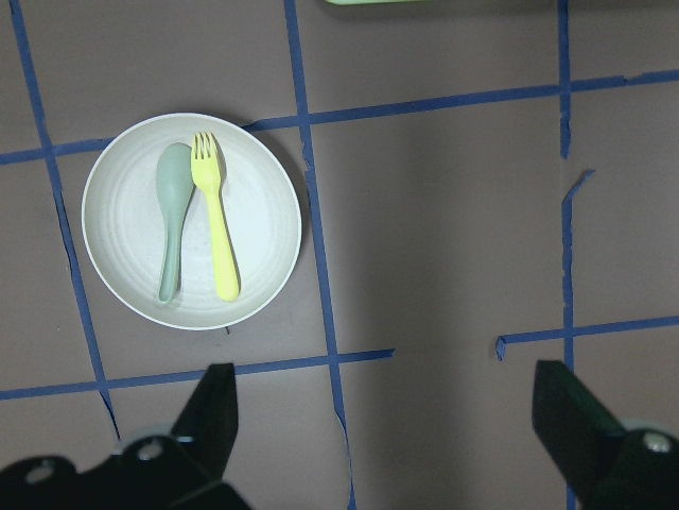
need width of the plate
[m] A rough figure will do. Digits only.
0.20
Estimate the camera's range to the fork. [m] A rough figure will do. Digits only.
0.45
